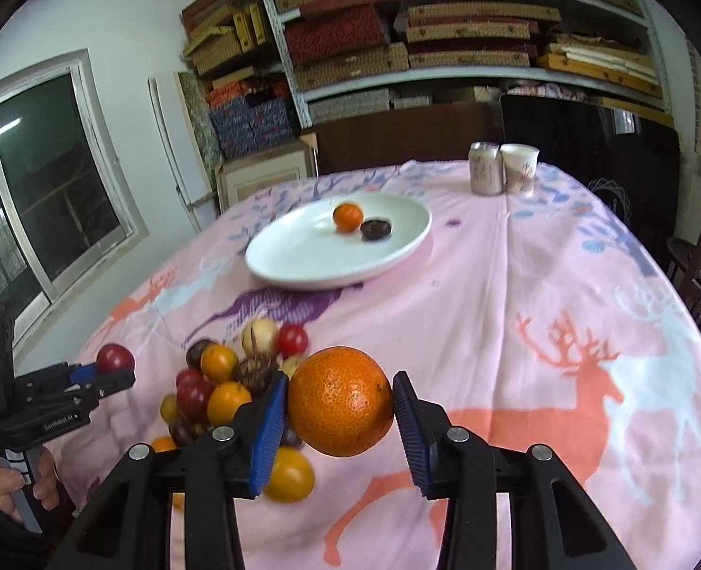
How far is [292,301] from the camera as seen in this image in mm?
328

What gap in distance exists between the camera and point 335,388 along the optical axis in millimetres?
103

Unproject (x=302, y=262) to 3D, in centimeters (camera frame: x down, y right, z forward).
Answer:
(-3.0, -6.4, 38.8)

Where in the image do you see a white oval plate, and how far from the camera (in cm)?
[293, 256], 40.7 cm

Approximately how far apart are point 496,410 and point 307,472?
13.0 centimetres

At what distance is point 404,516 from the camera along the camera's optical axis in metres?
0.12

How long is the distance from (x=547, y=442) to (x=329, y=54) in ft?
4.59

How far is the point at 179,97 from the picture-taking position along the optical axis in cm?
118.6

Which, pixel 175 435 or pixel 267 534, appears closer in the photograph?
pixel 267 534

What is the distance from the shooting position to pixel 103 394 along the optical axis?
0.16m

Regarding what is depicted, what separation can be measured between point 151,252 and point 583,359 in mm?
1603

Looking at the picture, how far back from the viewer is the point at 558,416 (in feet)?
0.47

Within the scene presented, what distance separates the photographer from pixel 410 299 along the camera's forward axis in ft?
0.94

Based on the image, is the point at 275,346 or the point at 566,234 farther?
the point at 566,234

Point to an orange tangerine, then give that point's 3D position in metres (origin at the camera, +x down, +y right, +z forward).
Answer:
(341, 401), at (0.042, -0.003, 0.101)

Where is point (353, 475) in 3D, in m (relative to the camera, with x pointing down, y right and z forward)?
(0.118, 0.003, 0.155)

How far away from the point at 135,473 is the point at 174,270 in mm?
535

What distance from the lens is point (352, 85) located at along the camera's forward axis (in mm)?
1104

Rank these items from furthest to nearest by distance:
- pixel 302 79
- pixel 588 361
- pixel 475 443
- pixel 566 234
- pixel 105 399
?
pixel 302 79 → pixel 566 234 → pixel 105 399 → pixel 588 361 → pixel 475 443
